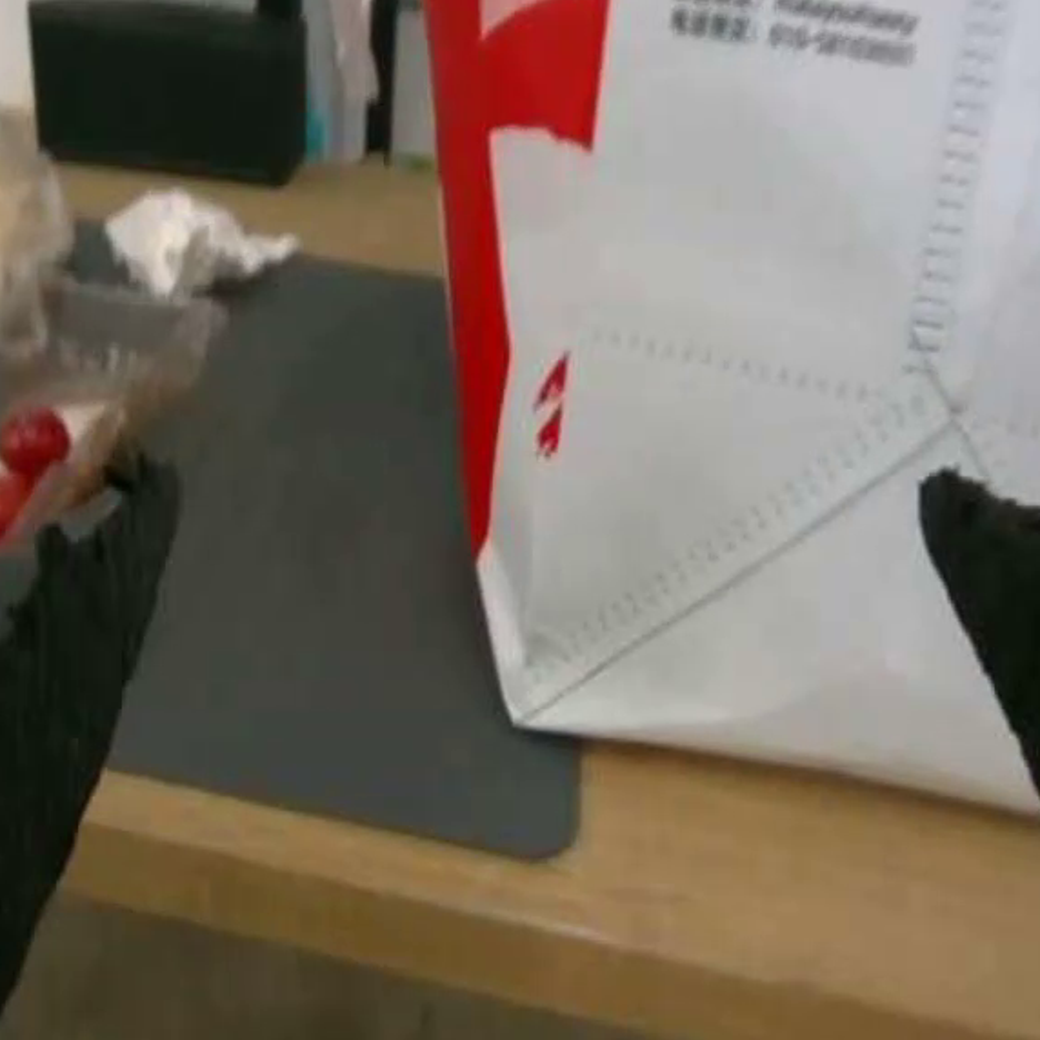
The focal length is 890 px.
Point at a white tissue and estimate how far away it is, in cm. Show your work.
Pixel: (177, 242)
Endpoints: (110, 218), (252, 276)
Size in the image = sqrt((252 - 110)**2 + (276 - 218)**2) = 153 px
Real size ~ 8.9 cm
Distance from the camera = focal length * real size / size in the image = 890 * 8.9 / 153 = 51.8 cm
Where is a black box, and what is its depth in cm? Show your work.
Pixel: (146, 84)
Endpoints: (33, 68), (305, 101)
Size in the image = sqrt((305 - 33)**2 + (101 - 68)**2) = 274 px
Real size ~ 21.4 cm
Distance from the camera = focal length * real size / size in the image = 890 * 21.4 / 274 = 69.5 cm
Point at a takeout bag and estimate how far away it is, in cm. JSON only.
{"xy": [873, 160], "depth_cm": 21.0}
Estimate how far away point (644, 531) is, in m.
0.25
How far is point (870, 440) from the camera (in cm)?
22.9
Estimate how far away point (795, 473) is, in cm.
23.5
